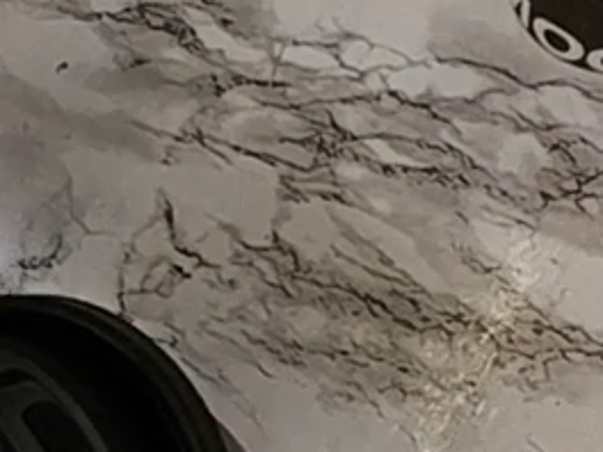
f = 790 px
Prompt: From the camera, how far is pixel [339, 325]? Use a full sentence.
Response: The distance from the camera to pixel [339, 325] is 25.1cm.

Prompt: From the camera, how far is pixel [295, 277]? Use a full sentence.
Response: The distance from the camera to pixel [295, 277] is 25.8cm.

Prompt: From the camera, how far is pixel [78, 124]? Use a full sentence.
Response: The distance from the camera to pixel [78, 124] is 28.5cm.

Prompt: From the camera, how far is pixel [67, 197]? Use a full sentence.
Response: The distance from the camera to pixel [67, 197] is 27.7cm.

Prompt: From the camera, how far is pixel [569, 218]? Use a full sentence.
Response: The distance from the camera to pixel [569, 218] is 25.3cm.

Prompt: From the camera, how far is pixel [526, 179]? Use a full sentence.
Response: The distance from the camera to pixel [526, 179] is 25.9cm.

